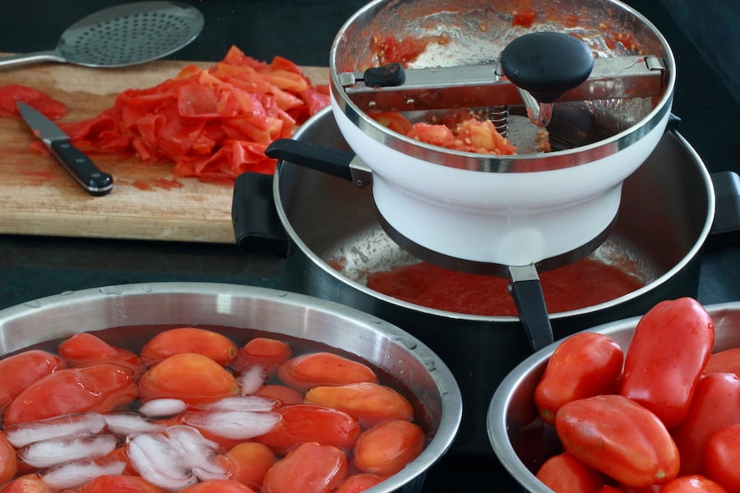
Q: length the ice cube near <54, 428> please
I need it in cm.
A: 5.8 cm
Q: length the red tomato near <74, 393> please
I need it in cm.
A: 7.8 cm
Q: width of the kitchen knife near <67, 152>, in cm?
A: 1.9 cm
Q: How wide does the black knob handle near <547, 64> measure, in cm?
A: 5.7 cm
Q: From the camera's point of view, which is nearer: the red tomato near <74, 393> or the kitchen knife near <67, 152>?
A: the red tomato
Q: Guess how far the white plastic base near <497, 200> is from the lens. I need it in cm.
A: 99.5 cm
